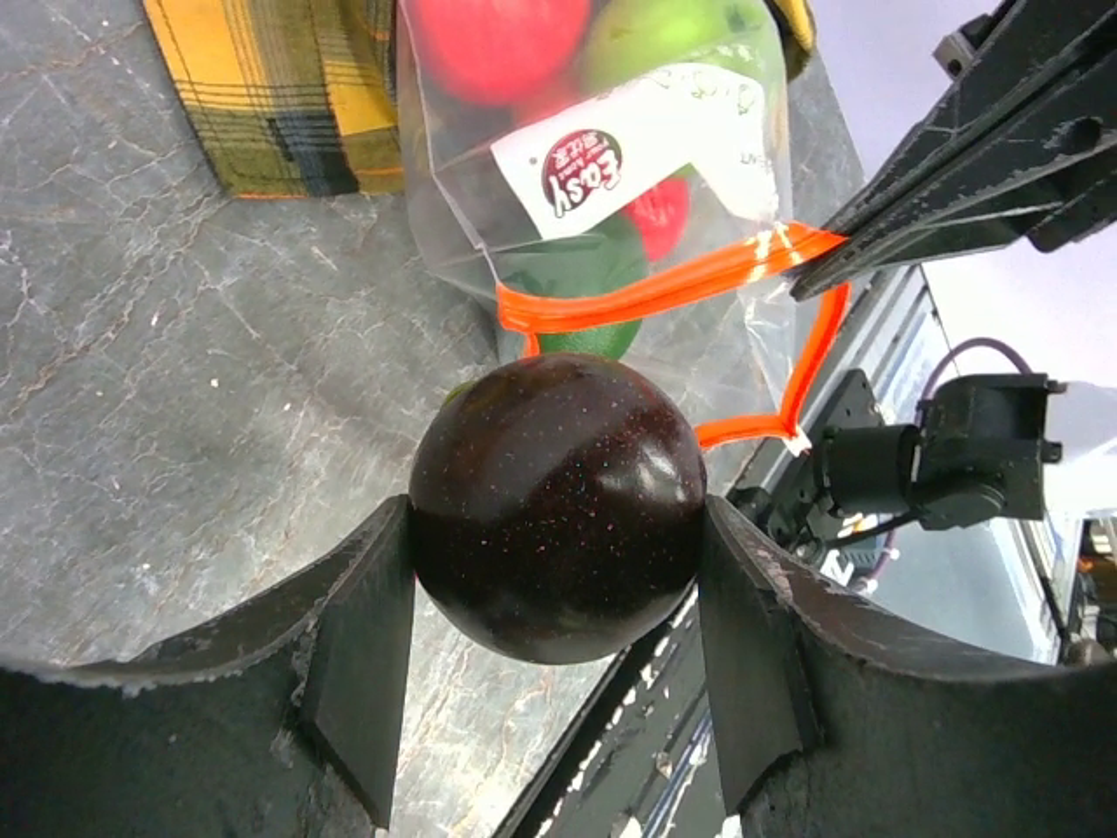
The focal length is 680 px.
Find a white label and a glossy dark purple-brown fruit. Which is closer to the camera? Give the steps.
White label: at (596, 156), depth ~ 19.3 cm
Glossy dark purple-brown fruit: at (555, 493), depth ~ 12.2 cm
Depths: 12.2 < 19.3
Closer: glossy dark purple-brown fruit
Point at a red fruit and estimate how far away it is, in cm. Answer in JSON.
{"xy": [491, 51], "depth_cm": 25.1}
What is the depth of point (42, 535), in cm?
19.9
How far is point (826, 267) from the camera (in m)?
0.21
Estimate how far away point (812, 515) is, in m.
0.47
